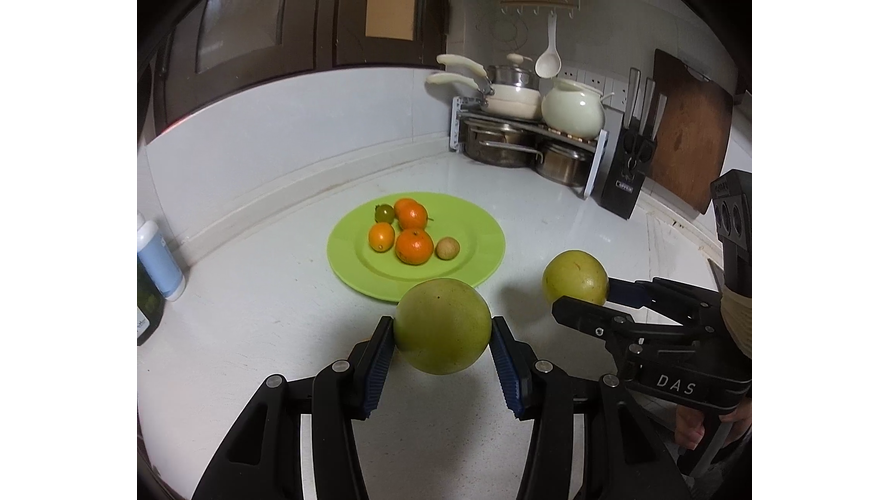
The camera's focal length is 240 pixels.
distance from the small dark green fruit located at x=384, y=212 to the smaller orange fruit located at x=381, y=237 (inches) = 2.4
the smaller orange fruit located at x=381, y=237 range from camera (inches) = 10.4
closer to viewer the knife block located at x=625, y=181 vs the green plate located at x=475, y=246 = green plate
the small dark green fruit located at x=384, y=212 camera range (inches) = 12.2
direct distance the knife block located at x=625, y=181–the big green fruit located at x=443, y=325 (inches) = 20.9
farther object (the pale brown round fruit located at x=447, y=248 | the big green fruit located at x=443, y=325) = pale brown round fruit
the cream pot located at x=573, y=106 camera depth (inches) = 14.1
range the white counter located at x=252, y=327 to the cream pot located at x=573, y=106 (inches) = 25.4
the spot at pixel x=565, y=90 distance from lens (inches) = 13.8
